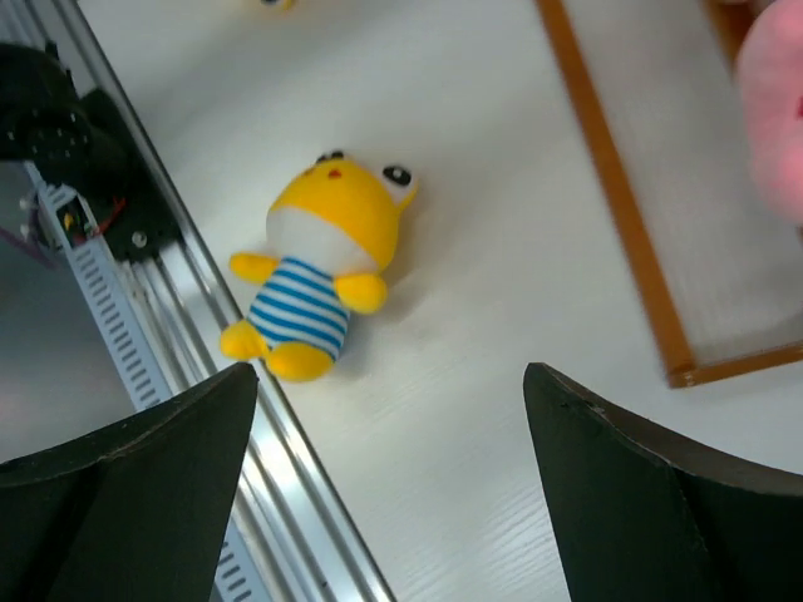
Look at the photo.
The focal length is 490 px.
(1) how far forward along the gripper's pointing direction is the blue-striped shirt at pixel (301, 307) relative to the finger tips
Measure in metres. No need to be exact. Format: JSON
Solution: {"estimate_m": 0.16}
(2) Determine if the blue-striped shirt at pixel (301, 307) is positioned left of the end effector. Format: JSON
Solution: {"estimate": true}
